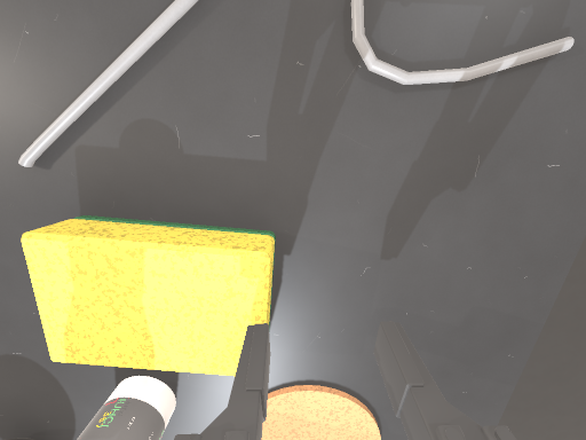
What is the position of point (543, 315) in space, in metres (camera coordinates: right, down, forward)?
(0.151, 0.058, 0.144)

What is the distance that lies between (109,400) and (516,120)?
0.277 m

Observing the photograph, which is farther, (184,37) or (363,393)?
(363,393)

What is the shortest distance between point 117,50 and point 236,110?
0.192ft

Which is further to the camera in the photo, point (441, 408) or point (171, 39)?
point (171, 39)

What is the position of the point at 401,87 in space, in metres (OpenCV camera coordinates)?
(0.050, -0.062, 0.111)

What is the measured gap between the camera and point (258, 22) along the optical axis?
0.344ft

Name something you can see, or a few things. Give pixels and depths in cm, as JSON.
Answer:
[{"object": "sponge", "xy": [149, 291], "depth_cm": 10.8}]

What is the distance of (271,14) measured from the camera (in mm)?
104

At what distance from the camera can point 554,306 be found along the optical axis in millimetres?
932

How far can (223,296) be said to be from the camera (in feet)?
0.353

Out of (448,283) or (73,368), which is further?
(73,368)

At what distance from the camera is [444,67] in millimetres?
108

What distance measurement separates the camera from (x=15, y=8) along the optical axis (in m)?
0.105

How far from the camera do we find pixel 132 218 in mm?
131

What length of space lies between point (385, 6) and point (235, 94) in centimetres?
7.5

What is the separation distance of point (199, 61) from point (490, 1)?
0.129m

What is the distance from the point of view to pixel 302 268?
0.138m
